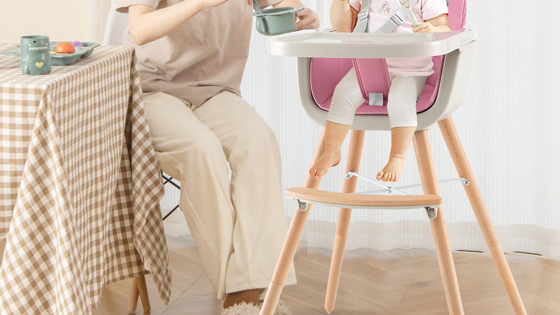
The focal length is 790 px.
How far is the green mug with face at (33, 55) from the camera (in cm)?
173.2
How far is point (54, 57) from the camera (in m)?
1.89
